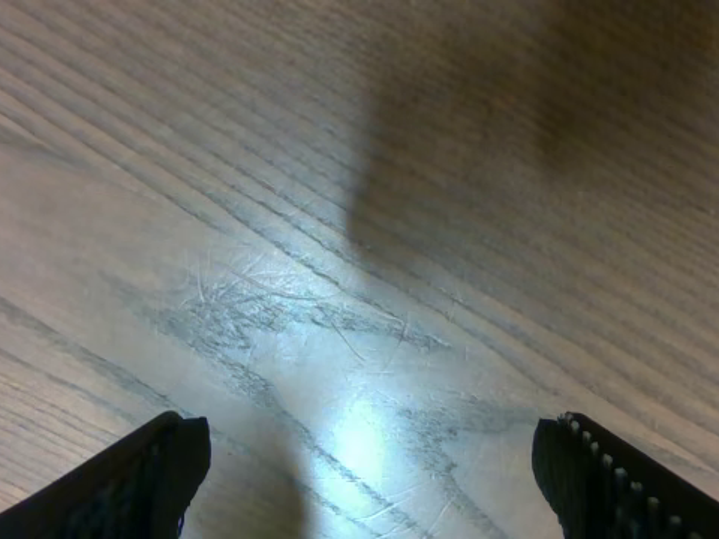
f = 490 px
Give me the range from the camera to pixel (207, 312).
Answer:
18.0 centimeters.
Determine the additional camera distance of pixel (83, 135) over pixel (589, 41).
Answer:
2.5 centimeters.
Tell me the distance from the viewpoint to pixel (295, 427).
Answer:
18.8 centimeters.
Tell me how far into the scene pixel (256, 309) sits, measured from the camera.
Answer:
17.7 centimeters.
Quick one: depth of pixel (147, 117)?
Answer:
16.4 centimeters.
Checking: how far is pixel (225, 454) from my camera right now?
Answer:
19.5 centimeters.
